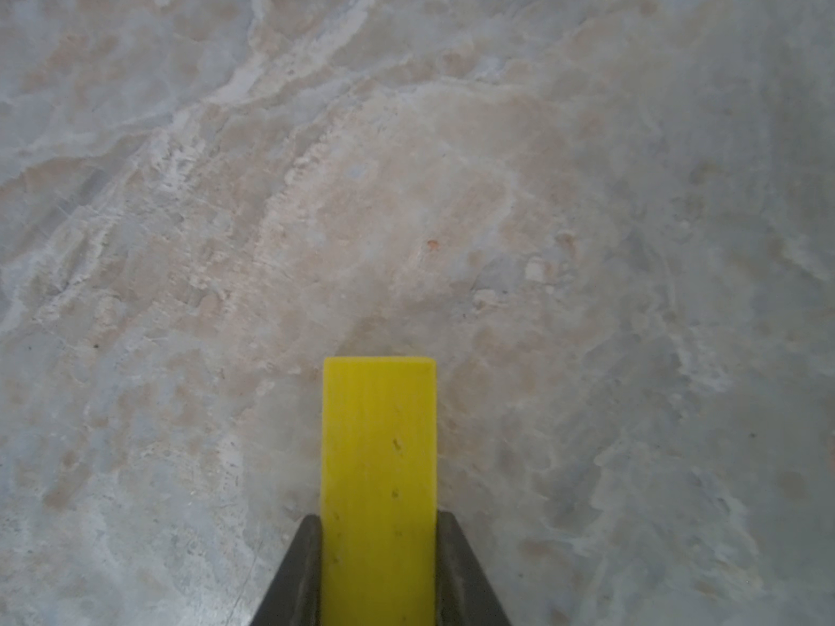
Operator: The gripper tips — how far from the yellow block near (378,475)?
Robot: 2 cm.
